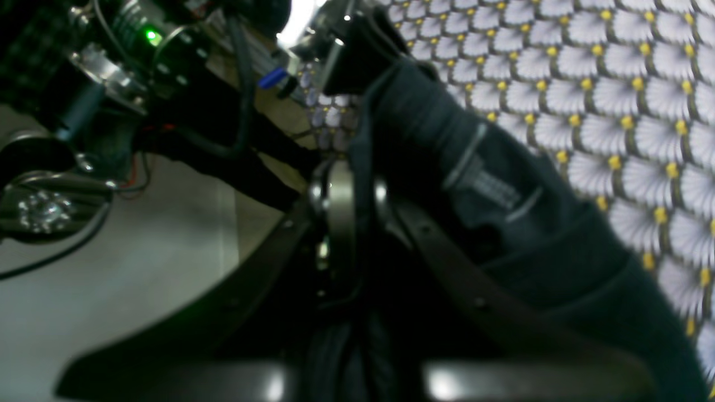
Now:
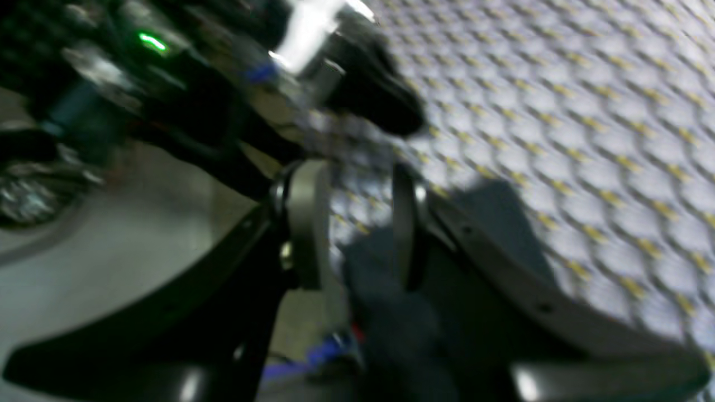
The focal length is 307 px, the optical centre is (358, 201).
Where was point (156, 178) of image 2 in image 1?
[182, 193]
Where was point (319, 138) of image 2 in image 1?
[334, 134]
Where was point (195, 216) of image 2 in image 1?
[220, 229]
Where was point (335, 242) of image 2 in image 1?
hidden
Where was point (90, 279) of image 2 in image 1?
[124, 294]
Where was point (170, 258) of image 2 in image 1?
[198, 270]
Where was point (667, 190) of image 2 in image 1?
out of view
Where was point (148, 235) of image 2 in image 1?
[177, 249]
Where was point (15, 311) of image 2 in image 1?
[56, 328]
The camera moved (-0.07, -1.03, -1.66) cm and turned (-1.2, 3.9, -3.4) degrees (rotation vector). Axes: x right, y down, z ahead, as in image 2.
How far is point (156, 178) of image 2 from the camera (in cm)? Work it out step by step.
Match in image 1: (182, 193)
Lens distortion: small
Corrected for the turn = (182, 193) rotated by (1.2, -3.9, 3.4) degrees = (154, 175)
Disparity in y = 175 − 178 = -3 px, too small to triangulate
Depth ≈ 140.6 cm
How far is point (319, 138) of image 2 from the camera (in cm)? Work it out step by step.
Match in image 1: (334, 134)
Lens distortion: small
Corrected for the turn = (334, 134) rotated by (1.2, -3.9, 3.4) degrees = (317, 125)
Disparity in y = 125 − 138 = -13 px
Pixels from centre = 125 − 201 = -76 px
Depth = (focal length × move down − pixels from centre × move ahead) ÷ disparity = (307 × (-1.03) − (-76) × (-1.66)) ÷ (-13) = (-316.21 − 126.16) ÷ (-13) = -442.37 ÷ (-13) = 34.0 cm
